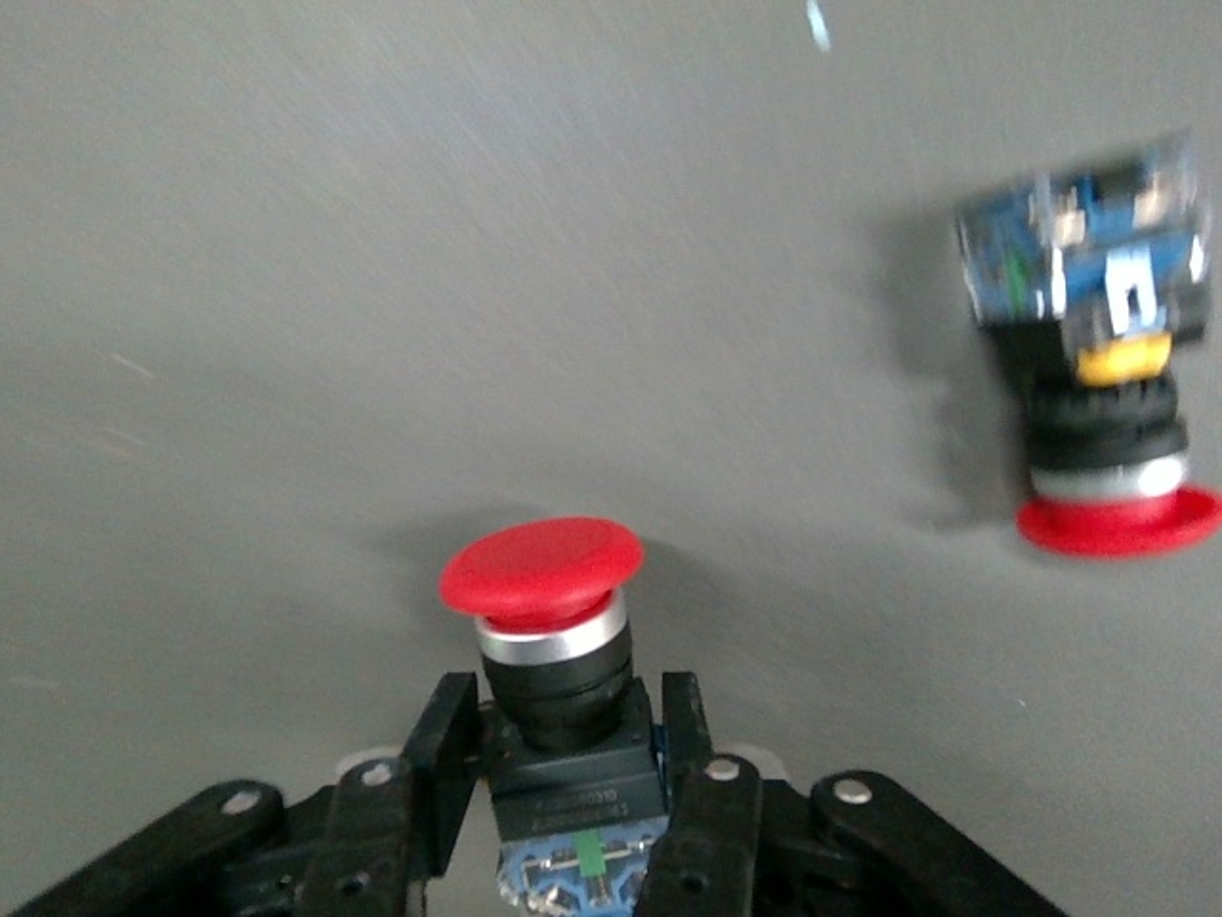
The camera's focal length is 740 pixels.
Width-wise, the red-capped button seen at (545, 574) comes in at 37 mm.
As far as I can tell, the red-capped button seen at (545, 574) is 139 mm from the camera.
